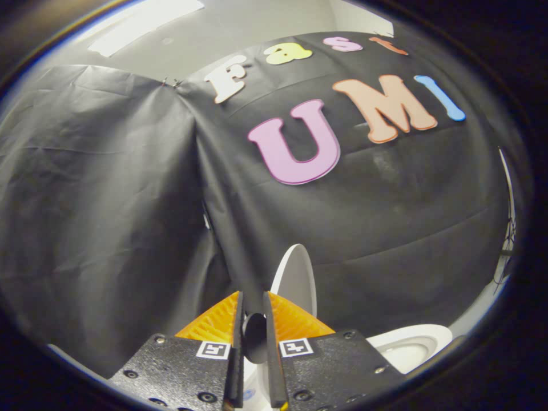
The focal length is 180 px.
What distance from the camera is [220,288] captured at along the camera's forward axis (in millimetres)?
514

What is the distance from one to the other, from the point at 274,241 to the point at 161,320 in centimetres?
45.6

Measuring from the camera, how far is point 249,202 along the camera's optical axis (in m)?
0.655

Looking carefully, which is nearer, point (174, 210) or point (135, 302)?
point (135, 302)

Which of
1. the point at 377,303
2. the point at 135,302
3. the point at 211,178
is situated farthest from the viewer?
the point at 211,178

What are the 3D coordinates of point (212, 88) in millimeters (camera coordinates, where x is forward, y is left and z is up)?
(848, 348, 821)

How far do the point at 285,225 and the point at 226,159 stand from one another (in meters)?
0.395

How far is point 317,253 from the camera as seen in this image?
54.7 cm

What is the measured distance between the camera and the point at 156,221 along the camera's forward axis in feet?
1.473

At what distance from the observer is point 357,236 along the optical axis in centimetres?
50.3

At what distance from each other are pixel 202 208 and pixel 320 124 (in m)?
0.558

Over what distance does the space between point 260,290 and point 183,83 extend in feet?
5.534

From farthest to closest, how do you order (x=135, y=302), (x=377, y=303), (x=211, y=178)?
(x=211, y=178) > (x=377, y=303) > (x=135, y=302)

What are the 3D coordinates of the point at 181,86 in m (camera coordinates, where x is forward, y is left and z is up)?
(1.026, 0.706, 1.119)

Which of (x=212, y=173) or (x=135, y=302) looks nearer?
(x=135, y=302)

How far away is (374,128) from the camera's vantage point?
48.6 cm

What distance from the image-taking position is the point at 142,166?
0.495 m

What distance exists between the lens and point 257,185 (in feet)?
2.149

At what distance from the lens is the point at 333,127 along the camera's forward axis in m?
0.547

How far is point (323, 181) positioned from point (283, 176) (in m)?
0.138

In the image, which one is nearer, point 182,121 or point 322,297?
point 322,297

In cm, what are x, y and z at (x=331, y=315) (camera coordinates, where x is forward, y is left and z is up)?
(50.3, -21.3, -43.2)

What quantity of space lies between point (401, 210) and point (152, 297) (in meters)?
0.744
